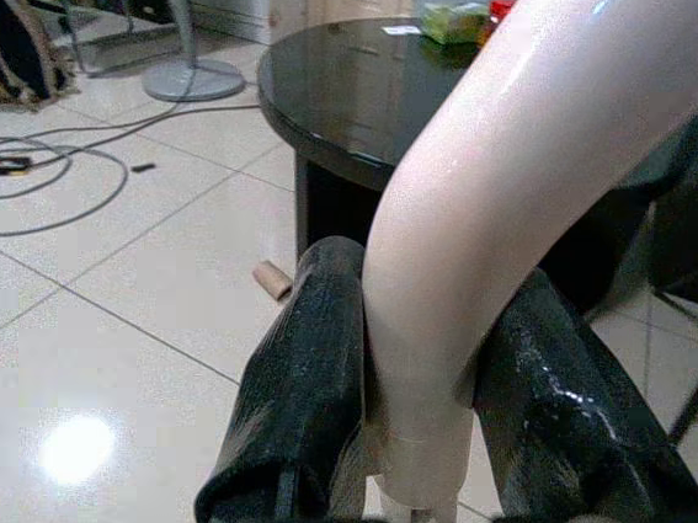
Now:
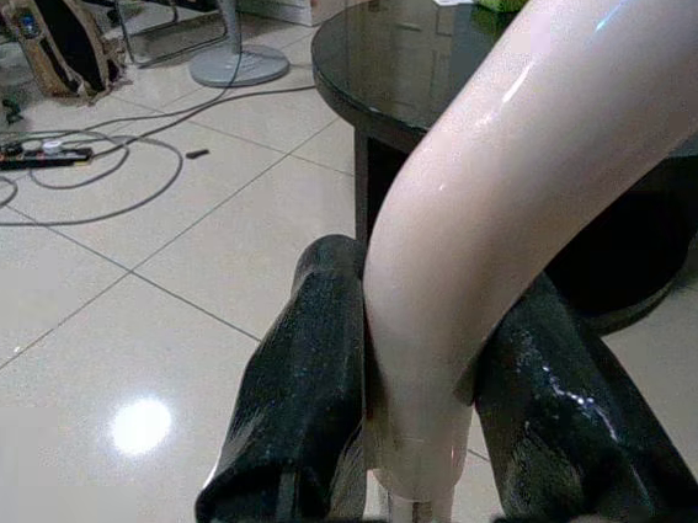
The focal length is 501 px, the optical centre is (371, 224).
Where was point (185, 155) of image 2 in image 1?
[130, 168]
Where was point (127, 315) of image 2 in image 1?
[57, 332]
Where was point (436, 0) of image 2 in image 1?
[385, 29]
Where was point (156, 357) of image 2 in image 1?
[87, 376]
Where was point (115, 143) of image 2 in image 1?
[56, 153]
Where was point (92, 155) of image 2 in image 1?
[31, 165]
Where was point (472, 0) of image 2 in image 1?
[419, 31]
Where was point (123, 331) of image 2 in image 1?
[52, 349]
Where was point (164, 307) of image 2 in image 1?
[98, 324]
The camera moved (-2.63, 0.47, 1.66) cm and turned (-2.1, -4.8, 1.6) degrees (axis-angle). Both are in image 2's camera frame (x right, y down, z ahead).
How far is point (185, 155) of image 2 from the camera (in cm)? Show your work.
In image 1: (130, 168)
Lens distortion: small
Without the rotation = (130, 168) rotated by (2.1, 4.8, -1.6) degrees = (177, 158)
Disparity in x = 177 − 185 = -8 px, too small to triangulate
Depth ≈ 131.8 cm
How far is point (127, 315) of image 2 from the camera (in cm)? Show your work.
In image 1: (57, 332)
Lens distortion: small
Without the rotation = (57, 332) rotated by (2.1, 4.8, -1.6) degrees = (117, 316)
Disparity in x = 117 − 127 = -10 px
Pixels from centre = 117 − 371 = -254 px
Depth = (focal length × move right − pixels from centre × move ahead) / disparity = (501 × (-2.63) − (-254) × 1.66) / (-10) = (-1317.63 − (-421.64)) / (-10) = -895.99 / (-10) = 89.6 cm
